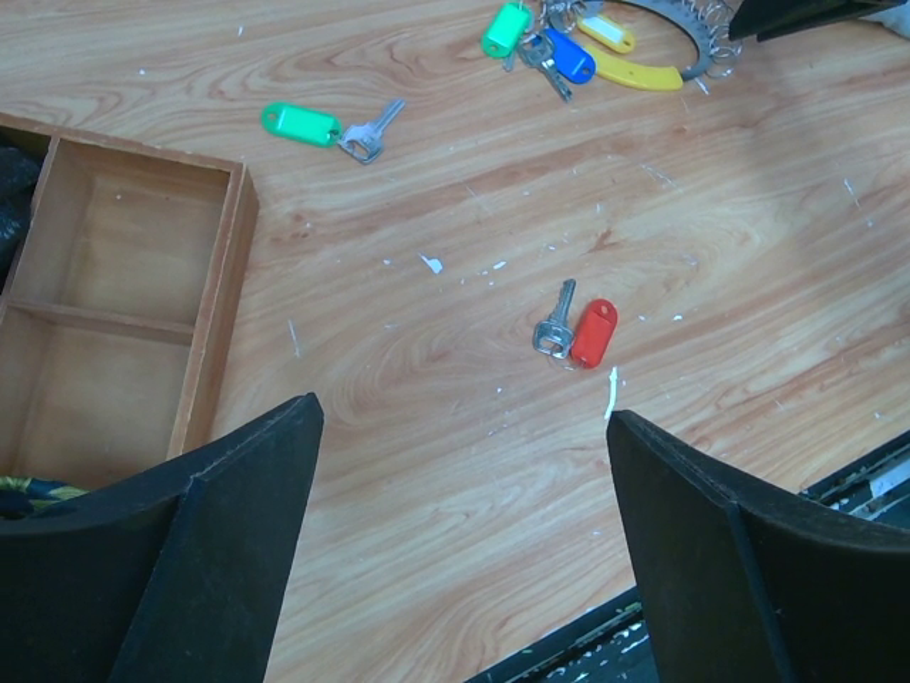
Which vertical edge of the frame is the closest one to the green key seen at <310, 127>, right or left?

Left

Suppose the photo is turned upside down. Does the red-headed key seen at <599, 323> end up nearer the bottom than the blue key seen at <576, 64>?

No

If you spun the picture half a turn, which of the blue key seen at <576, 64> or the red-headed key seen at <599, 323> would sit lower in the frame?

The blue key

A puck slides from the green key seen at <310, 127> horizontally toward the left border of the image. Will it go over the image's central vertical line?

No

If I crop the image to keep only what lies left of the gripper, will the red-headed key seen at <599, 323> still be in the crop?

No

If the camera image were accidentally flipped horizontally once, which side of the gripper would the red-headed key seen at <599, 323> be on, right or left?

Left

